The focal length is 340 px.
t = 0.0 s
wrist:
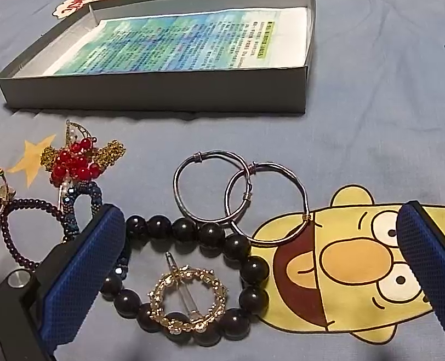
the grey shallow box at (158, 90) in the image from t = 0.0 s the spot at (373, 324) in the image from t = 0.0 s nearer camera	the spot at (373, 324) in the image from t = 0.0 s
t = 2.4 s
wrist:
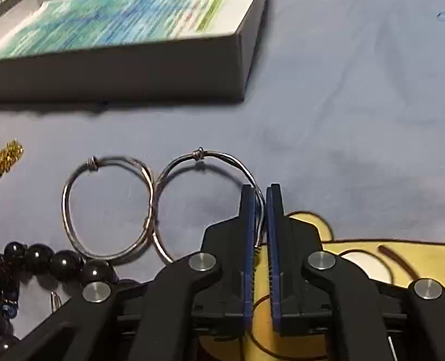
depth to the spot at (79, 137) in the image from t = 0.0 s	246 mm
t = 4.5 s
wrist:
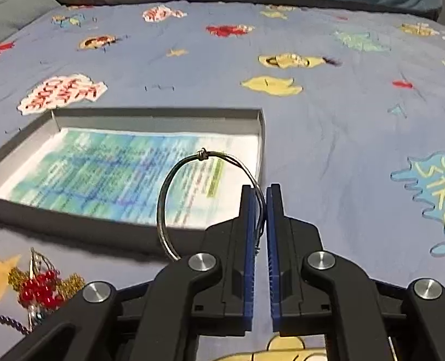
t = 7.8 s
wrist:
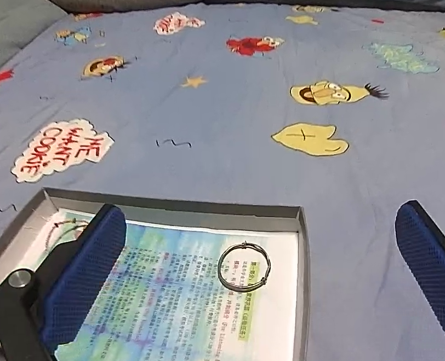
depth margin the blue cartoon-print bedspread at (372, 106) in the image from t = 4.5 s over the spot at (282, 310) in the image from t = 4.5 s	371 mm
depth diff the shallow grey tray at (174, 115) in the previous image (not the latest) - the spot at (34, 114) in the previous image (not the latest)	-71 mm
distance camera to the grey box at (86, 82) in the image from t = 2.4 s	166 mm
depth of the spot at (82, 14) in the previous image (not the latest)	985 mm
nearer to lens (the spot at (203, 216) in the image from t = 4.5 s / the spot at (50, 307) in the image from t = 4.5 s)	the spot at (50, 307) in the image from t = 4.5 s
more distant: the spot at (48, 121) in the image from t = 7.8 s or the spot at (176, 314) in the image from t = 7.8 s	the spot at (48, 121) in the image from t = 7.8 s
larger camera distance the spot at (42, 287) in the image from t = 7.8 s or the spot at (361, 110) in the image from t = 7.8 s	the spot at (361, 110) in the image from t = 7.8 s
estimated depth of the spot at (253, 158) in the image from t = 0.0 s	207 mm
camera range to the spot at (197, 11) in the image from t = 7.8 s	968 mm
